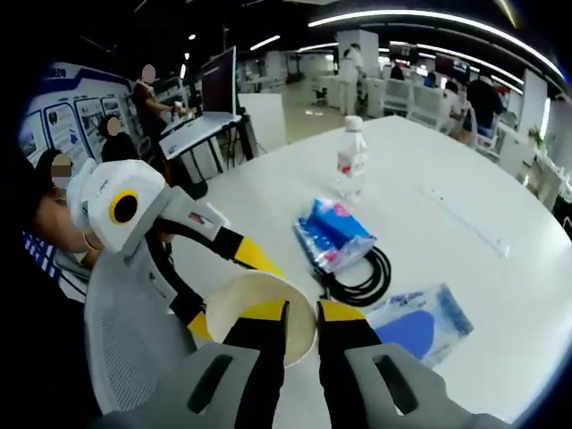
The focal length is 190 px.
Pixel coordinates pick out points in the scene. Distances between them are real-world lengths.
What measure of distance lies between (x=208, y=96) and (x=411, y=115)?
8.059 feet

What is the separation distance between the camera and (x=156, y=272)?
12.1 cm

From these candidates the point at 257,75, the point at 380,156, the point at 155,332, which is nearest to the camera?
the point at 155,332

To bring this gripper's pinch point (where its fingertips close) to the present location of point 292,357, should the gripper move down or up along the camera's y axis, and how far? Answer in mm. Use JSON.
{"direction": "down", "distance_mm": 42}

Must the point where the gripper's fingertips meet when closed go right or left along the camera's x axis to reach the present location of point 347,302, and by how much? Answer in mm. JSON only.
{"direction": "right", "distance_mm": 61}

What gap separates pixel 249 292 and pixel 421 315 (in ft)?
0.79

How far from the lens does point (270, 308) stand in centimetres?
9.8

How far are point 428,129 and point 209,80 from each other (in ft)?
3.37

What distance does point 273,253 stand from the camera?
33.2 centimetres

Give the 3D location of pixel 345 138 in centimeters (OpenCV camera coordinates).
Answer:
(8.9, -14.7, 32.7)

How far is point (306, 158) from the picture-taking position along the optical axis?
1.843 feet

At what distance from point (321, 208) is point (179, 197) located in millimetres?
252

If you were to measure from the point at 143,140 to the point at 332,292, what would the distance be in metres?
4.01

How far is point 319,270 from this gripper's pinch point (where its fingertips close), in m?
0.15

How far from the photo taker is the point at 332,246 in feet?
0.99

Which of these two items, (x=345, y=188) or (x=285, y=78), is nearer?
(x=345, y=188)

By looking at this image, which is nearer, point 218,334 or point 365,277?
point 218,334

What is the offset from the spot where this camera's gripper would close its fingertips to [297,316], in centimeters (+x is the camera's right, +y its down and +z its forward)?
(-1.2, 1.2, -1.2)

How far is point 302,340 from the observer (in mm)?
110

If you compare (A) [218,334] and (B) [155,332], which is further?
(B) [155,332]

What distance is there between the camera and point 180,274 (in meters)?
0.32

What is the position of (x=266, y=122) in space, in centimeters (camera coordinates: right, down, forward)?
(-33.3, -101.3, 183.6)

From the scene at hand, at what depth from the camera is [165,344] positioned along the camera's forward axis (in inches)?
8.25

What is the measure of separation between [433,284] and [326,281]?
0.18 meters

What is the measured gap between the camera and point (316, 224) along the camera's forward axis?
340 mm

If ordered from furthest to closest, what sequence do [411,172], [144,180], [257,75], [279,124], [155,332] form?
[257,75], [279,124], [411,172], [155,332], [144,180]

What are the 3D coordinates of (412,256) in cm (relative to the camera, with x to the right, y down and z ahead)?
(20.1, 7.0, 28.5)
